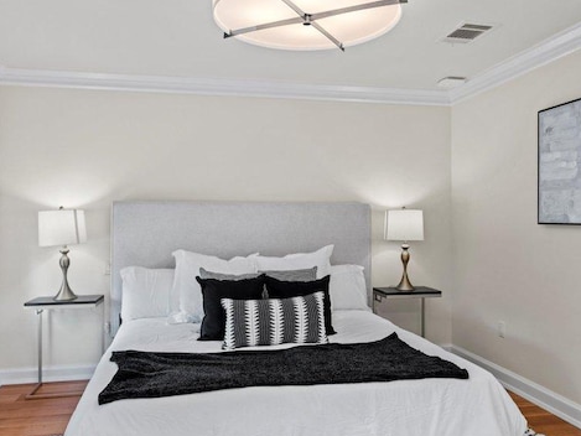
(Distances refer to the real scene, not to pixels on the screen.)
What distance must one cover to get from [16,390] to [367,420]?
308 centimetres

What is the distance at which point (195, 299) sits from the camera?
12.8 ft

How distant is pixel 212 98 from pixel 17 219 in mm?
1919

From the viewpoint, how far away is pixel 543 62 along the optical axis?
12.4 ft

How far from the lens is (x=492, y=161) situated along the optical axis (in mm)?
4380

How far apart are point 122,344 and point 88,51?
210 centimetres

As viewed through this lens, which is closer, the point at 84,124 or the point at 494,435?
the point at 494,435

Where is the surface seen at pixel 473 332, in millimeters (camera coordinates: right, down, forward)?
(1647, 1030, 4683)

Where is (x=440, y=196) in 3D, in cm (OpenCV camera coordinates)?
(145, -21, 505)

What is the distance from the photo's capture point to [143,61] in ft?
13.2

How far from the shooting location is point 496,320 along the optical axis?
4341 millimetres

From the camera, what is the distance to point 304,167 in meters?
4.80

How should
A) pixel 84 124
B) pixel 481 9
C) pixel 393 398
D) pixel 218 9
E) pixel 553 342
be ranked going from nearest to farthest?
pixel 218 9, pixel 393 398, pixel 481 9, pixel 553 342, pixel 84 124

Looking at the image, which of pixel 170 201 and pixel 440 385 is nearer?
pixel 440 385

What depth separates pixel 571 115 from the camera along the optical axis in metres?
3.44

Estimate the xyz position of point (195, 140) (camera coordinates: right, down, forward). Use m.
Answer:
(-0.84, -0.68, 4.63)

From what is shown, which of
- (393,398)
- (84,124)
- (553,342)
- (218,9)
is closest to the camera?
(218,9)

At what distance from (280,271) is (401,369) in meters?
1.50

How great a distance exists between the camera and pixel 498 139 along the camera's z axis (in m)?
4.30

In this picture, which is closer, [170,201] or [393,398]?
[393,398]

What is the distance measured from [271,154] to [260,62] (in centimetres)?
92

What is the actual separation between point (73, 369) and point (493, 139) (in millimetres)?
4017

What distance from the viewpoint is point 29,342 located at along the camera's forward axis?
4.38 meters
